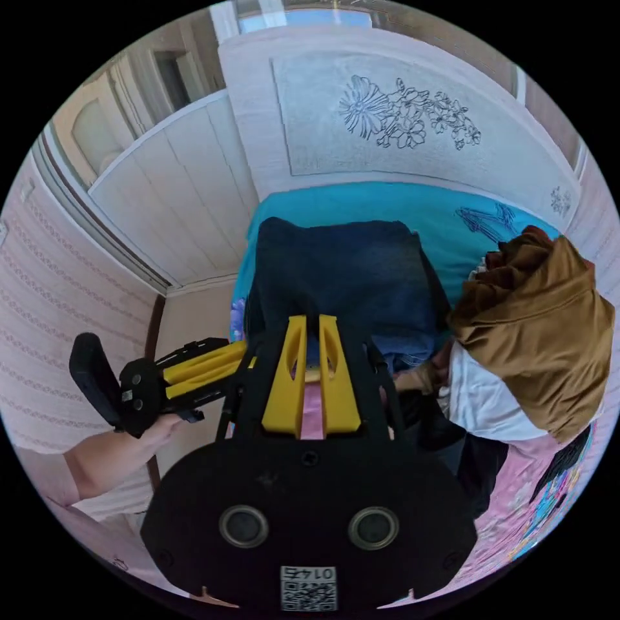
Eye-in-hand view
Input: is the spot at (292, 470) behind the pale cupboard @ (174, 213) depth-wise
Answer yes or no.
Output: no
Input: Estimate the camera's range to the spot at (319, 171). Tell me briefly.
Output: I'd say 41.5 cm.
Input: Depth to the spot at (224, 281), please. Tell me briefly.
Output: The depth is 115.2 cm.
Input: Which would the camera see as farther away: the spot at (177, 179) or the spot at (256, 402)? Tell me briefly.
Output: It's the spot at (177, 179).
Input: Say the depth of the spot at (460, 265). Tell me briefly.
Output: About 33.3 cm.
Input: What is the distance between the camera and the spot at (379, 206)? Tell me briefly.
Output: It's roughly 42.4 cm from the lens.
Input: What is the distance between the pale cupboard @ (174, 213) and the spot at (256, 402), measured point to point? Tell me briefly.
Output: Around 91.6 cm, point to point.
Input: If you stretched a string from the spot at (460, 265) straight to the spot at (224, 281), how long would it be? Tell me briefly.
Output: Around 126.3 cm, point to point.
